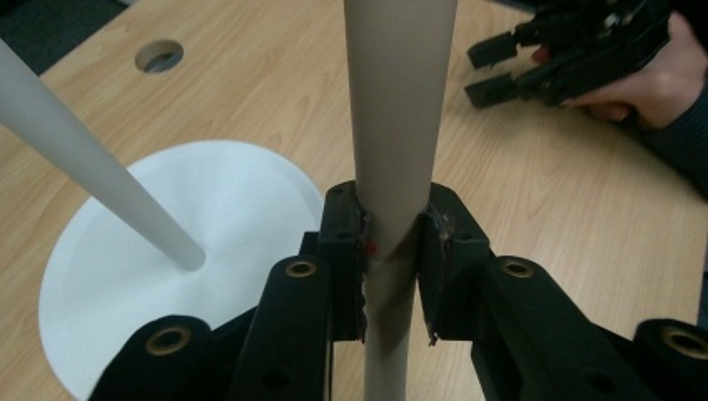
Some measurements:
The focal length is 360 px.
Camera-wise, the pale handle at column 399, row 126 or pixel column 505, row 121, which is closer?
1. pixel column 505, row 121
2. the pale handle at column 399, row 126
2
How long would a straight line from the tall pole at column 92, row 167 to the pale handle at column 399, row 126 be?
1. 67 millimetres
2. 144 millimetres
2
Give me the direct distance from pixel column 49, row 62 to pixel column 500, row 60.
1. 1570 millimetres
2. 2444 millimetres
1
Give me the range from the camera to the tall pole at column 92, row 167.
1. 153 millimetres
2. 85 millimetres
1
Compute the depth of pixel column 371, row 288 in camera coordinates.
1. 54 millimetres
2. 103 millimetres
2
